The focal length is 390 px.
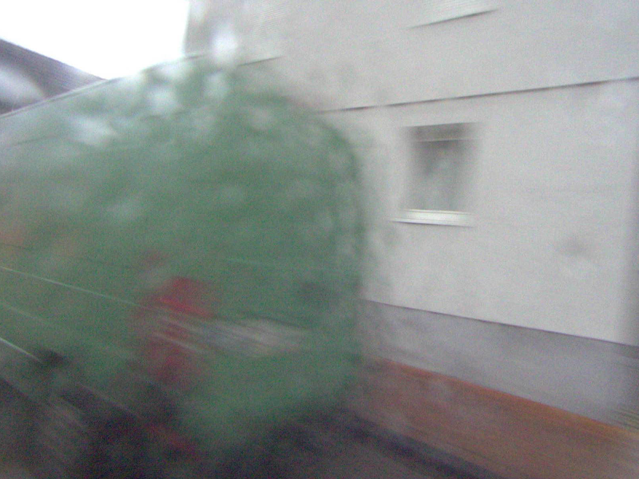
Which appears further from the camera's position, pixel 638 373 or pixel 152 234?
pixel 638 373

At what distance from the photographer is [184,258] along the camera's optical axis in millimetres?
1784

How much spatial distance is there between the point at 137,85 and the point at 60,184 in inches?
31.6

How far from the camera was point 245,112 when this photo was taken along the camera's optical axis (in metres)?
2.11

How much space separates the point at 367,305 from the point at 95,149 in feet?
6.80

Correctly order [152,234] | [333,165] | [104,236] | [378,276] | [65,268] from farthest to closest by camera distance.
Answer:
[378,276], [333,165], [65,268], [104,236], [152,234]

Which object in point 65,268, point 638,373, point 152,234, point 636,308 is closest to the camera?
point 152,234

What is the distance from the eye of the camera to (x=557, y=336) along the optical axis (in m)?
4.18

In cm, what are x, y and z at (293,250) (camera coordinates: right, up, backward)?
(-16, -6, -240)

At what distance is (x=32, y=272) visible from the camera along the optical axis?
255 centimetres

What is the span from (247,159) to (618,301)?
159 inches

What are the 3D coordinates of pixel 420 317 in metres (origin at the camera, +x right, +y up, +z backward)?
(1.33, -0.98, -5.10)

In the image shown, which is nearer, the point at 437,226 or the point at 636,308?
the point at 636,308

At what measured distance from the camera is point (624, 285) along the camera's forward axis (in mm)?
3892

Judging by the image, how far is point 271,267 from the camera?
2.21m

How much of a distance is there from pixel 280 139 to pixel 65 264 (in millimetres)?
1395

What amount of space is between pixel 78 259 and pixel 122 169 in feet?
1.72

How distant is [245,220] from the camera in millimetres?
2080

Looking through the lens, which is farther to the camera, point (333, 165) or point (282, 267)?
point (333, 165)

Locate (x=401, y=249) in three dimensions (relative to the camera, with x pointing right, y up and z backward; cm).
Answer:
(111, -13, -529)

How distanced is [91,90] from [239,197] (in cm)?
145

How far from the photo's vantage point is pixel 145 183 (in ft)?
6.53

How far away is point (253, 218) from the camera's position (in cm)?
213
